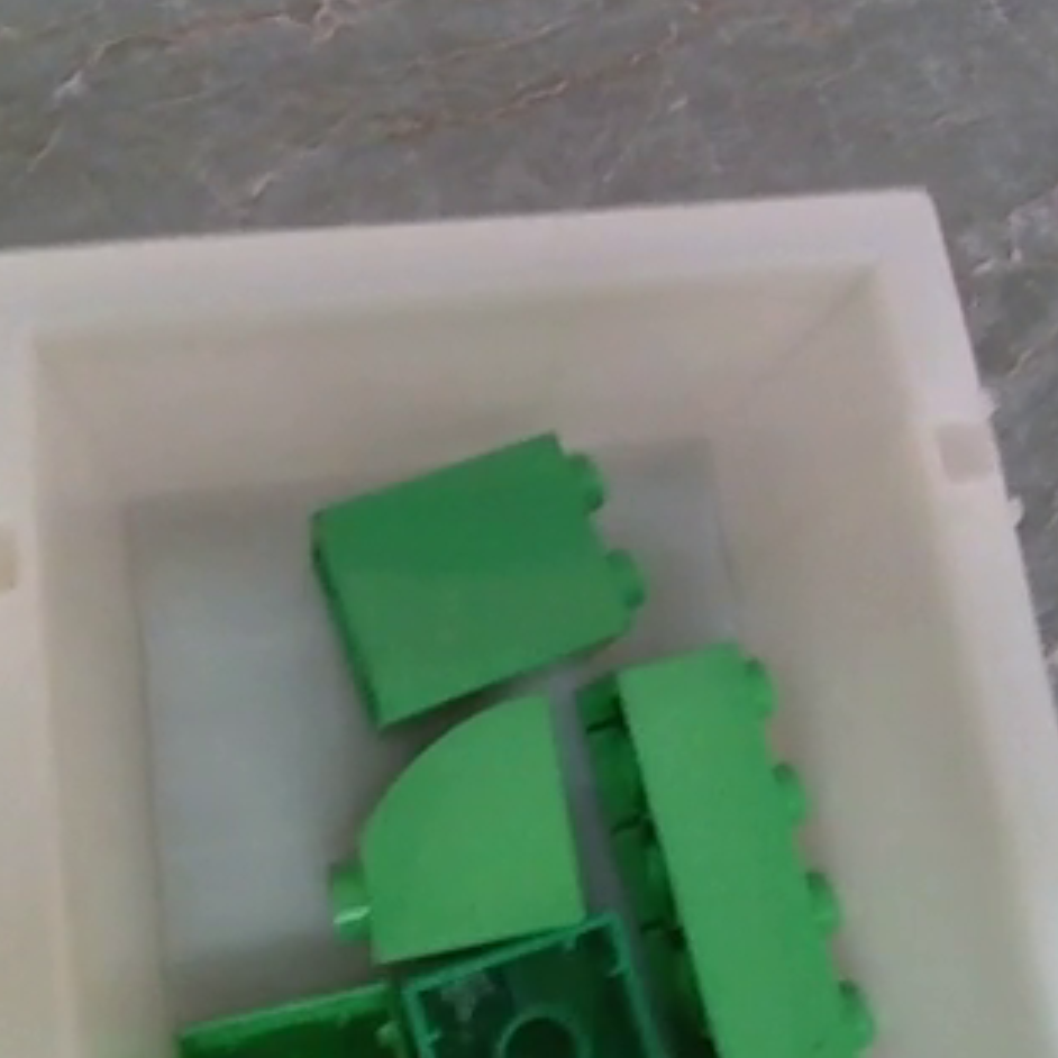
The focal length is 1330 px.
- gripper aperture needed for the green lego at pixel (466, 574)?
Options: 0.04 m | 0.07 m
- 0.04 m
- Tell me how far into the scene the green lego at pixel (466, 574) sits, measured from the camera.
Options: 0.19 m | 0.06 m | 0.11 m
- 0.19 m
